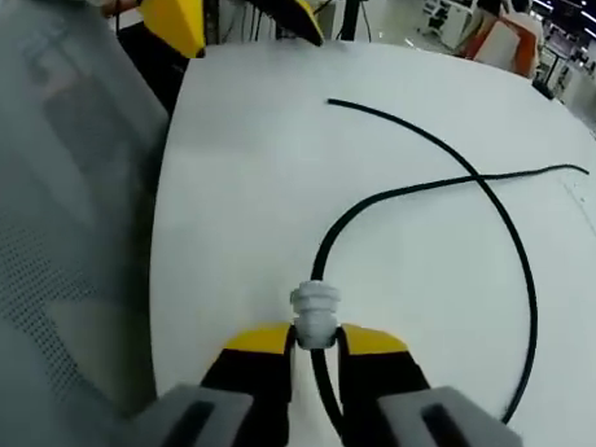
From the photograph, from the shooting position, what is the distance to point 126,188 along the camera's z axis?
0.226m

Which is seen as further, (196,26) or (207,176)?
(207,176)

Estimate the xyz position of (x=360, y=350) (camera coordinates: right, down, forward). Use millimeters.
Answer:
(22, 46, 89)

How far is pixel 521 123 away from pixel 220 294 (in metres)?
0.584

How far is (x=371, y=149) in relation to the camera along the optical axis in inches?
11.08

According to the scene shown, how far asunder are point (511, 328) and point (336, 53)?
513mm

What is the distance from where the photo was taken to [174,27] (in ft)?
0.284

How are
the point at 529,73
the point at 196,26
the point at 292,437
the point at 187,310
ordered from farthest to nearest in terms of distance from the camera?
the point at 529,73 > the point at 187,310 > the point at 292,437 > the point at 196,26

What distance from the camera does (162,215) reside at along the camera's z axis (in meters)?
0.218

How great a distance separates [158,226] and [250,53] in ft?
1.237

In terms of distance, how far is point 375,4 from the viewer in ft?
4.540

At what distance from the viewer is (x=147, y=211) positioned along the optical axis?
24.1cm

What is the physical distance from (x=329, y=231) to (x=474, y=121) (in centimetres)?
33.2

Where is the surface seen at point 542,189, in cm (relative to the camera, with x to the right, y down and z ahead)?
(34.7, -4.1, 27.1)

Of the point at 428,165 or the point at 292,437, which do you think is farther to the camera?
the point at 428,165

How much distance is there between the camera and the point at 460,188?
257 millimetres

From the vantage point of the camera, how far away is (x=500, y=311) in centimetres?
17.8

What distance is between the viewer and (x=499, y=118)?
37.0 cm

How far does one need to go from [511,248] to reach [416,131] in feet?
0.606

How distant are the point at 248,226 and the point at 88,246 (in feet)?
0.457

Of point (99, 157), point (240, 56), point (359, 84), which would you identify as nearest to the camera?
point (99, 157)

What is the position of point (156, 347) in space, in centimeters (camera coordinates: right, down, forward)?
(-9.9, 8.7, 15.7)

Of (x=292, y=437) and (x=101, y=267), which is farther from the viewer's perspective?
(x=101, y=267)
